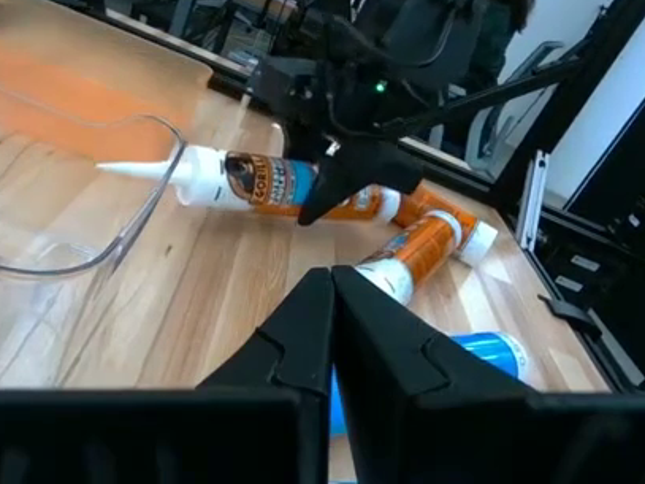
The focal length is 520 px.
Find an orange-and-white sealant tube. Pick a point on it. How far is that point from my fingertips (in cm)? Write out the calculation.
Where the fingertips would meet: at (335, 293), depth ≈ 11.0 cm
Orange-and-white sealant tube: at (401, 264), depth ≈ 42.2 cm
Ahead = object depth − fingertip depth = 42.2 − 11.0 = 31.2 cm
Right of the fingertips ≈ 8.3 cm
Down from the fingertips ≈ 3.1 cm
Straight-line distance = √(ahead² + right² + down²) = √(31.2² + 8.3² + 3.1²) = 32.4 cm
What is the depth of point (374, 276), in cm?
38.9
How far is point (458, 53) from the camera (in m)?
0.35
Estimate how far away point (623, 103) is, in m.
2.97
